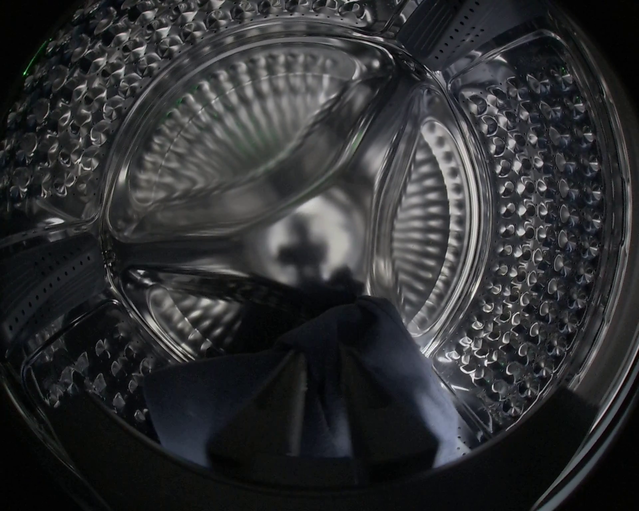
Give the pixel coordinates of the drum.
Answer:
(533, 199)

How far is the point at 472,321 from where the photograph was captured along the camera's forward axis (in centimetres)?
19.2

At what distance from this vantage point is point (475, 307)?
0.196m

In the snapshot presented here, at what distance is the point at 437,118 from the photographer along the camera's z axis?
14.9cm

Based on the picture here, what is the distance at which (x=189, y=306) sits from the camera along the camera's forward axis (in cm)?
16.5

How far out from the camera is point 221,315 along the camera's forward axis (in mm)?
178
